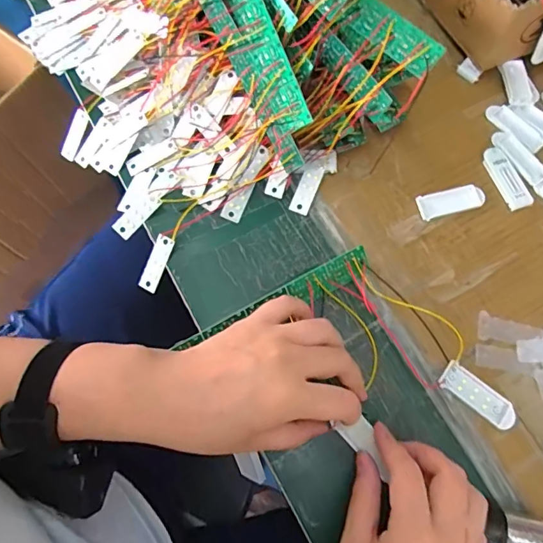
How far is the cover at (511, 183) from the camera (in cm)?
39.3
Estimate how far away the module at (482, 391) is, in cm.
33.4
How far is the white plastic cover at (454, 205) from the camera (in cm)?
38.7
